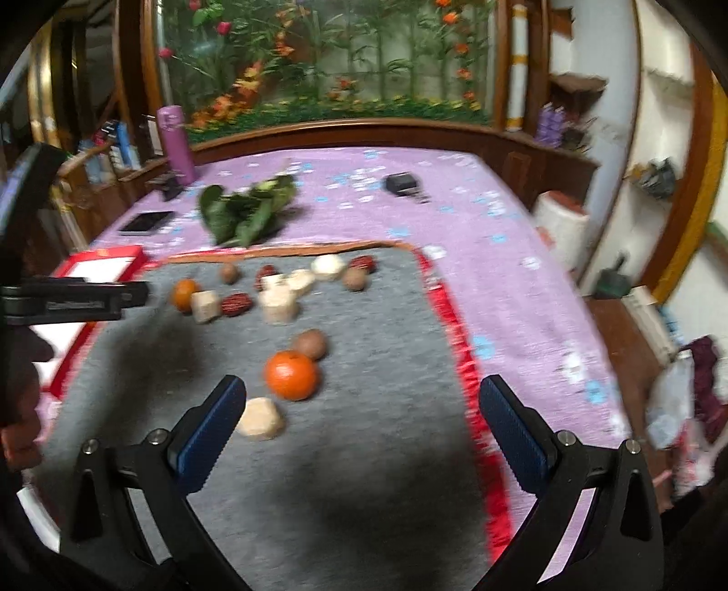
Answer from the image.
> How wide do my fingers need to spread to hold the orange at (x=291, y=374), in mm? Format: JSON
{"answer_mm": 36}
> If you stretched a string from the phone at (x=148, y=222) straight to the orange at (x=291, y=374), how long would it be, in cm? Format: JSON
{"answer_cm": 48.5}
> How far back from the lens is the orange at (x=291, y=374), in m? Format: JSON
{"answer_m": 0.166}
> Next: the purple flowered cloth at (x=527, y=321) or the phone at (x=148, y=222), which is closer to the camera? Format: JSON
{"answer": "purple flowered cloth"}
